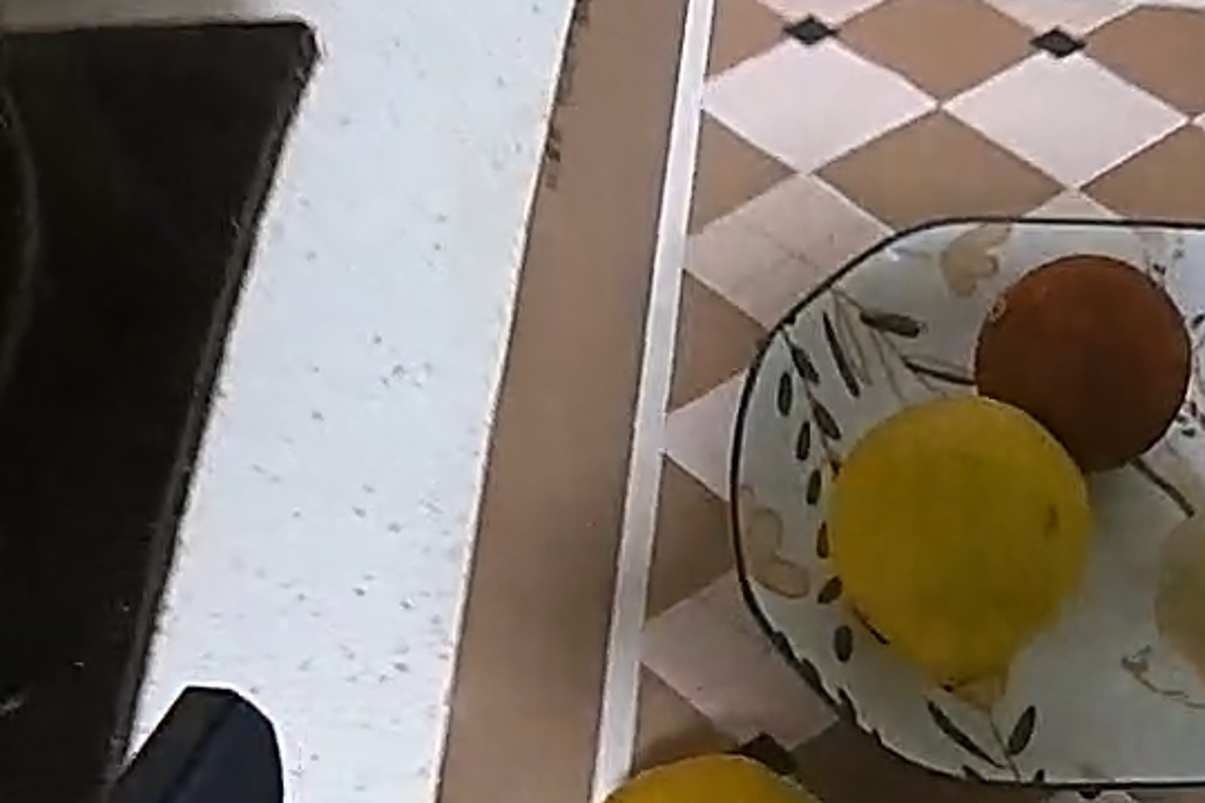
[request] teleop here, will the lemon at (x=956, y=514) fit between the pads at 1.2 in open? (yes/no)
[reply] No
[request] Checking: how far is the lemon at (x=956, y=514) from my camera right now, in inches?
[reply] 11.8
